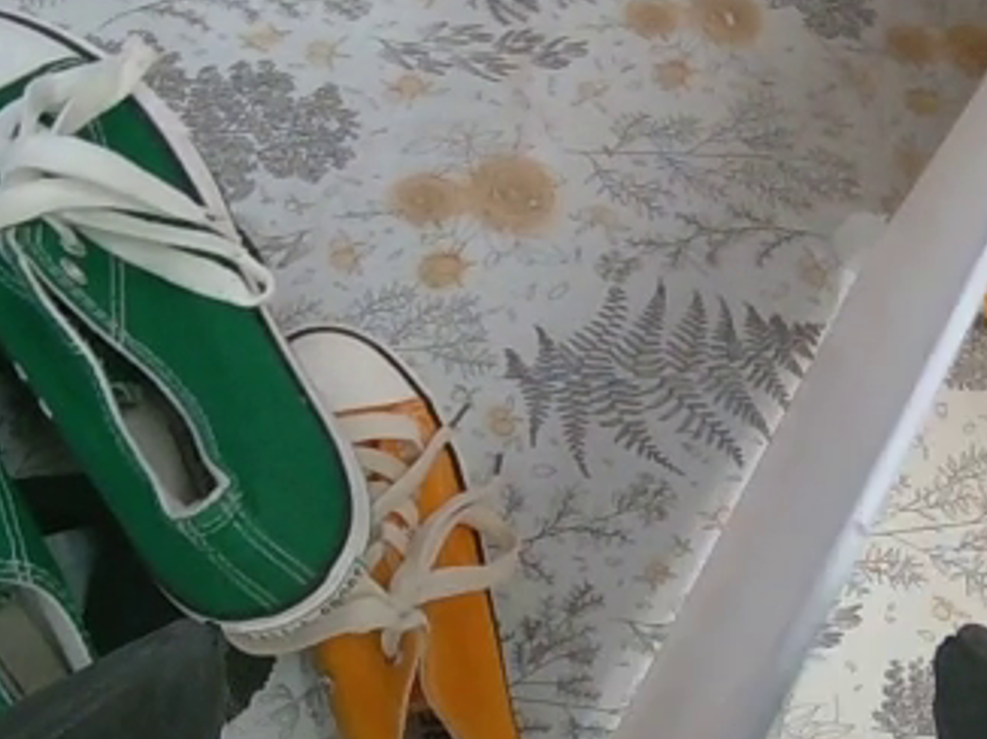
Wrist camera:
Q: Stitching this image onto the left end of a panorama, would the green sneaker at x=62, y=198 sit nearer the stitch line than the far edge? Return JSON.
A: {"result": "no"}
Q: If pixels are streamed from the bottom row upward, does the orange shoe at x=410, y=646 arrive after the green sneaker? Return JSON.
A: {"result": "no"}
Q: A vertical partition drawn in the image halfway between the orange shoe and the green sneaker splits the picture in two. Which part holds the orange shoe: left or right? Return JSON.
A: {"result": "right"}
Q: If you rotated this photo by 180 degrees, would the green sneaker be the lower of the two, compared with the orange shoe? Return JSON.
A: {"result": "yes"}
